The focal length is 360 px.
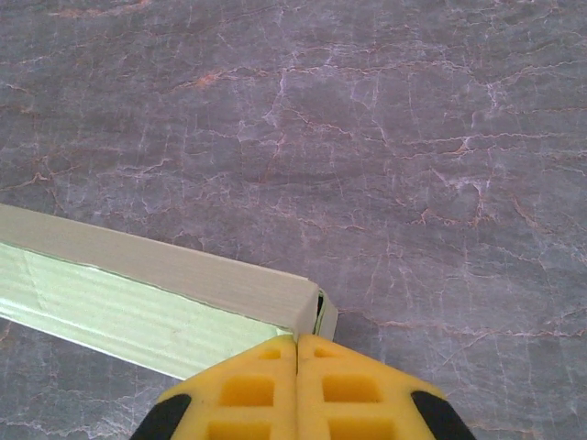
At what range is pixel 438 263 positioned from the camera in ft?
0.703

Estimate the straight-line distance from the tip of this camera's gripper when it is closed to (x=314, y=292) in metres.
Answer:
0.026

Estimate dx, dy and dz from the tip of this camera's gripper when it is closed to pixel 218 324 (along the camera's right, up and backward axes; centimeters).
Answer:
(-2.5, 0.2, -1.8)

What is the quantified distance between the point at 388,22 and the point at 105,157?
0.240 meters

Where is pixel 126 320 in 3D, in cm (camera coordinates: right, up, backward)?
(-6.0, -3.6, -12.5)

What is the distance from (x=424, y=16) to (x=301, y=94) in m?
0.111

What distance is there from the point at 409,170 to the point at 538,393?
142 mm

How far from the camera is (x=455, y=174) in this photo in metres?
0.228

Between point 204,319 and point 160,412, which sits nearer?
point 160,412

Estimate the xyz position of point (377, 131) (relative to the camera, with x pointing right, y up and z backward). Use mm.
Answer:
(55, 59, -245)

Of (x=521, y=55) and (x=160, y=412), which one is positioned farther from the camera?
(x=521, y=55)

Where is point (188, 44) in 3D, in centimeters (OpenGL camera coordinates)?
(-9.0, 14.3, -29.4)

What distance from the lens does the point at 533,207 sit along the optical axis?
215mm

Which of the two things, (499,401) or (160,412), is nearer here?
(160,412)

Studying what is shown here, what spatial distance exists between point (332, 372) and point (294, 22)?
28.3 centimetres

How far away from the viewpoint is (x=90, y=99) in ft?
0.961

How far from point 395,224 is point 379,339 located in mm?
70

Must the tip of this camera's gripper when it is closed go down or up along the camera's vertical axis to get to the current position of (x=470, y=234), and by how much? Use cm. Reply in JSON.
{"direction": "up", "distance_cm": 2.5}

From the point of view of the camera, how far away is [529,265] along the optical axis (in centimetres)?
20.6

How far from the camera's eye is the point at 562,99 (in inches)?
9.15

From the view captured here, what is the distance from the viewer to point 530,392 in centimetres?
18.8

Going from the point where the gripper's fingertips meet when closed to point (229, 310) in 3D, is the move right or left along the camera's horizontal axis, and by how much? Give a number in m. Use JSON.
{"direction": "left", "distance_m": 0.021}

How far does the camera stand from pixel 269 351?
8.1 centimetres

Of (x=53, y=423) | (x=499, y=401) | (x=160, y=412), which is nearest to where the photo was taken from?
(x=160, y=412)

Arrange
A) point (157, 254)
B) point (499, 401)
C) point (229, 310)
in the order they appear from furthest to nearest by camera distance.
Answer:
point (499, 401), point (157, 254), point (229, 310)

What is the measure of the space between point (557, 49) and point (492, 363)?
213 mm

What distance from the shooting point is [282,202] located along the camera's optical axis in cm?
24.1
